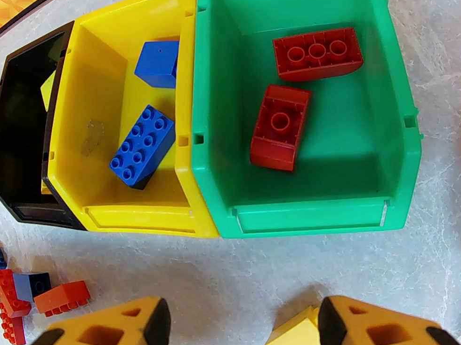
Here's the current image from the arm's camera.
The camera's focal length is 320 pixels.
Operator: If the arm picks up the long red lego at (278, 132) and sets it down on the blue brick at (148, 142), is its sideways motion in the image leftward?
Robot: yes
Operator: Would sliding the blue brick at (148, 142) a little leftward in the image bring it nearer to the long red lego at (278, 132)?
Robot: no
